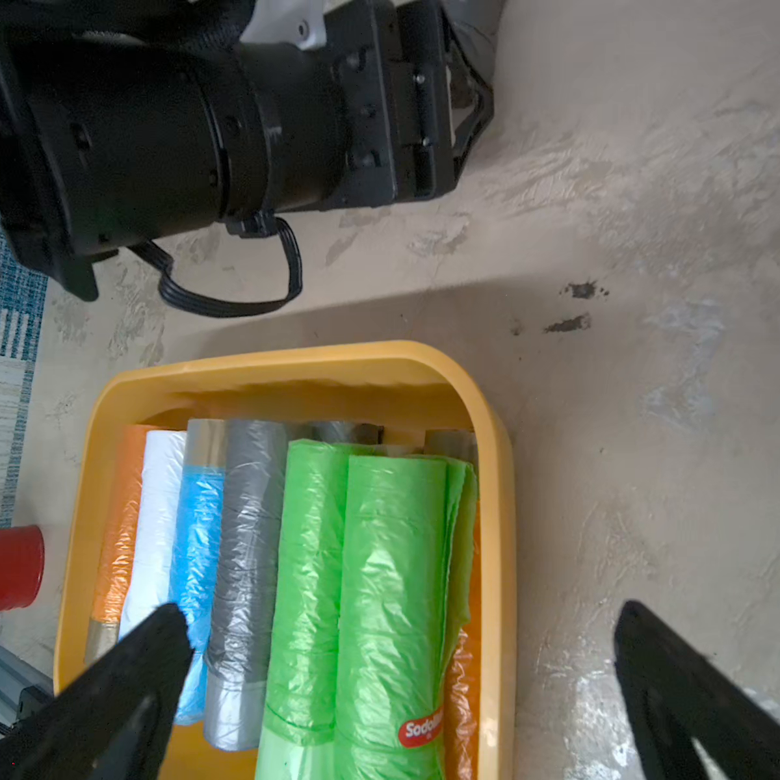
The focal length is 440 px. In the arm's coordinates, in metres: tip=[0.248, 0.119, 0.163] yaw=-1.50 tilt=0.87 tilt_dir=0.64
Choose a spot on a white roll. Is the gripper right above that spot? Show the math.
White roll: at (166, 442)
Going straight down, the gripper lands at: (563, 561)
Offset right in the picture ≈ -0.224 m
Offset up in the picture ≈ 0.059 m
Picture right, in the arm's axes = (cos(yaw), sin(yaw)) = (cos(-1.50), sin(-1.50)) = (0.071, -0.997)
Picture up, in the arm's axes = (-sin(yaw), cos(yaw)) = (0.997, 0.071)
Move = offset right × picture right + offset up × picture up = -0.224 × (0.071, -0.997) + 0.059 × (0.997, 0.071) = (0.043, 0.228) m
Goal = tip + move = (0.248, 0.119) + (0.043, 0.228) = (0.291, 0.347) m
Length of the move = √(0.043² + 0.228²) = 0.232 m
Lined up (within 0.02 m)? 0.232 ≥ 0.02, so no
